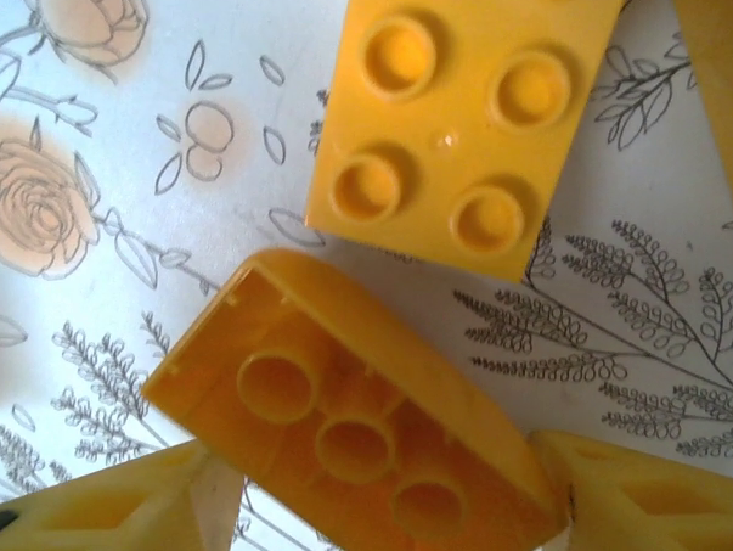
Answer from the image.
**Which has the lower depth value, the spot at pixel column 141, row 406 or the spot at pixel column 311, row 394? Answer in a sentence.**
Of the spot at pixel column 141, row 406 and the spot at pixel column 311, row 394, the shallower in depth is the spot at pixel column 311, row 394.

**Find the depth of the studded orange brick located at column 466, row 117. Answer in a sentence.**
The estimated depth of the studded orange brick located at column 466, row 117 from the camera is 6.0 centimeters.

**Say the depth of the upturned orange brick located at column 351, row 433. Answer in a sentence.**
The upturned orange brick located at column 351, row 433 has a depth from the camera of 7.6 centimeters.

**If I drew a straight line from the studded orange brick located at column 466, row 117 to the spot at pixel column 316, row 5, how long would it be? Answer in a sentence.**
As the crow flies, the studded orange brick located at column 466, row 117 to the spot at pixel column 316, row 5 is 3.4 centimeters.

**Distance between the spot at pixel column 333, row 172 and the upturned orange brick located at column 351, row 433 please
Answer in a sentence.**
The straight-line distance between the spot at pixel column 333, row 172 and the upturned orange brick located at column 351, row 433 is 4.1 centimeters.

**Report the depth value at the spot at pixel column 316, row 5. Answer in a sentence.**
The scene depth at the spot at pixel column 316, row 5 is 7.5 centimeters.

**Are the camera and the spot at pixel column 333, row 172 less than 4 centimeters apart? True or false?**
False

